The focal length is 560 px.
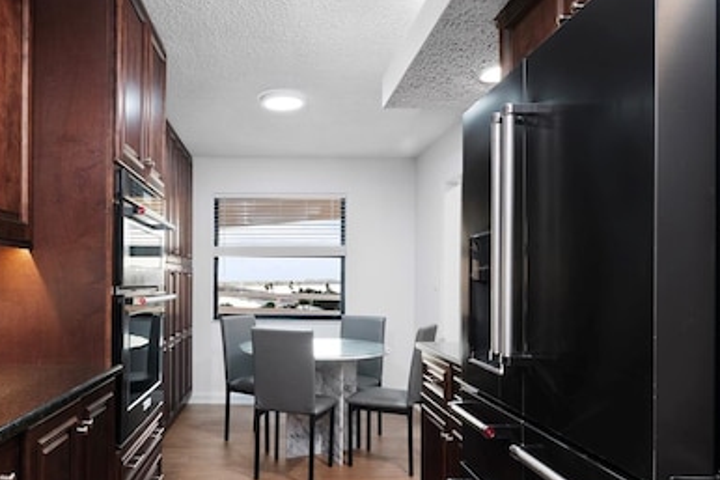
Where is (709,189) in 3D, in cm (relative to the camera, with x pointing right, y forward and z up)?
(59, 109, 8)

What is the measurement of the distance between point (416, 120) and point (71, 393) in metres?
3.49

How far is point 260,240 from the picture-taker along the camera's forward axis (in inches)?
222

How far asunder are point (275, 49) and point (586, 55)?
208 centimetres

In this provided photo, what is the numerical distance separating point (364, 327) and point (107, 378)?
116 inches

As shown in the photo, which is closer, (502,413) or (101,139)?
(502,413)

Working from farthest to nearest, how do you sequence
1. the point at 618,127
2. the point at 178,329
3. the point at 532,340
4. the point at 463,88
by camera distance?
the point at 178,329 → the point at 463,88 → the point at 532,340 → the point at 618,127

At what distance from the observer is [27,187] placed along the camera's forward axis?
6.30ft

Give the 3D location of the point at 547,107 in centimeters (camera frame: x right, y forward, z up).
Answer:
(43, 143, 31)

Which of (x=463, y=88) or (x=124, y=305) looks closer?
(x=124, y=305)

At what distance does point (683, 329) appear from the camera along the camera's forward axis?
106 centimetres

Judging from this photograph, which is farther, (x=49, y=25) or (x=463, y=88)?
(x=463, y=88)

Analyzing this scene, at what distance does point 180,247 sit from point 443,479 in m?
3.02

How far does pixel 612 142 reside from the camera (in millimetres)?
1195

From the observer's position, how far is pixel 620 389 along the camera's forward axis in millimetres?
1131

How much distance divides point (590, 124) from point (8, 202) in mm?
1763

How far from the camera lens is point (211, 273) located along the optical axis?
18.1ft

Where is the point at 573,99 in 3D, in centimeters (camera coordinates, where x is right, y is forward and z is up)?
(45, 133, 30)

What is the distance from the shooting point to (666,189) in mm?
1074

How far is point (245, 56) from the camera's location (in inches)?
122

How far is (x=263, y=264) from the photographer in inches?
223

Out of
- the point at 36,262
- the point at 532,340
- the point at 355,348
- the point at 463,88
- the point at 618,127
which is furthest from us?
the point at 355,348

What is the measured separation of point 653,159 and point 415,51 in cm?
178
